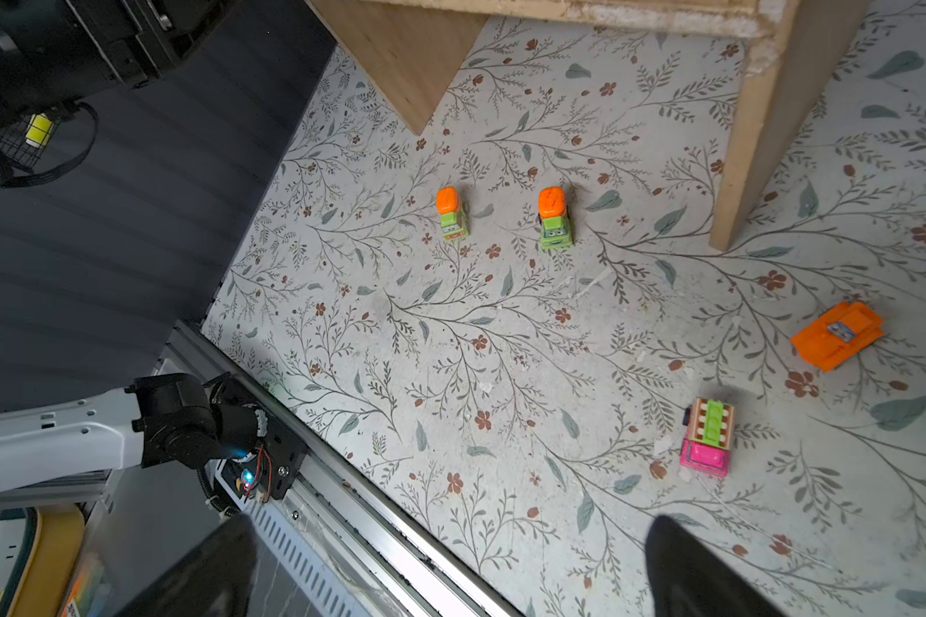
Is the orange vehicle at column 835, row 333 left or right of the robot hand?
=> right
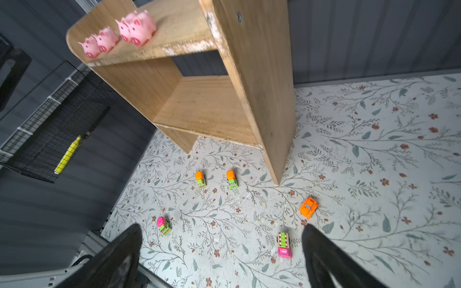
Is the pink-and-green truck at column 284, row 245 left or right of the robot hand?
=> right
